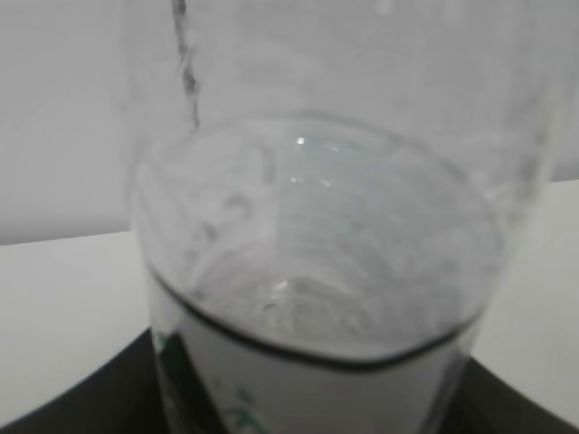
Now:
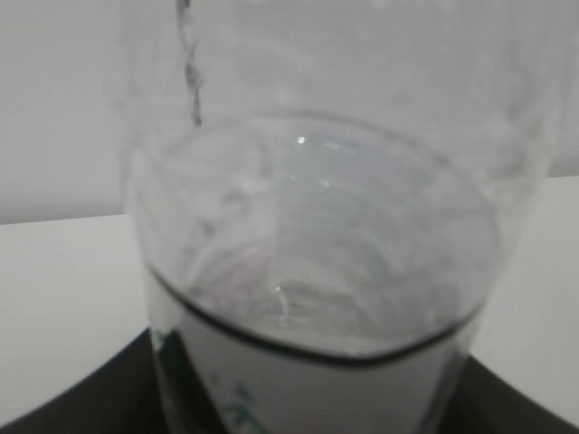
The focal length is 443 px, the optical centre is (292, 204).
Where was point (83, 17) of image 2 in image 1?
[90, 66]
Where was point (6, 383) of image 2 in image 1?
[38, 387]
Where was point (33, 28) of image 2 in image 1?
[46, 77]
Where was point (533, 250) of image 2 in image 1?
[488, 257]
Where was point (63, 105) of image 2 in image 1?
[73, 140]
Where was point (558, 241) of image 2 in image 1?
[511, 248]
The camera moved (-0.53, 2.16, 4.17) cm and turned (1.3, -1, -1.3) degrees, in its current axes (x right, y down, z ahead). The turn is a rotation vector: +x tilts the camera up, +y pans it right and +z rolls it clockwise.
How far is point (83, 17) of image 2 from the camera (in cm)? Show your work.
In image 1: (90, 66)
Lens distortion: small
Corrected for the turn = (90, 66) rotated by (-1.3, 1, 1.3) degrees = (104, 74)
Shift in y = 74 - 17 = 57 px
Pixels from centre = 74 - 204 = -130 px
Depth = (focal length * move down - pixels from centre * move ahead) / shift = (443 * 2.16 - (-130) * 4.17) / 57 = (956.88 - (-542.1)) / 57 = 1498.98 / 57 = 26.3 cm
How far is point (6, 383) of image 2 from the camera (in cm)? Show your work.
In image 1: (38, 387)
Lens distortion: small
Corrected for the turn = (38, 387) rotated by (-1.3, 1, 1.3) degrees = (42, 391)
Shift in x = 42 - 6 = 36 px
Pixels from centre = 42 - 292 = -250 px
Depth = (focal length * move right - pixels from centre * move ahead) / shift = (443 * (-0.53) - (-250) * 4.17) / 36 = (-234.79 - (-1042.5)) / 36 = 807.71 / 36 = 22.4 cm
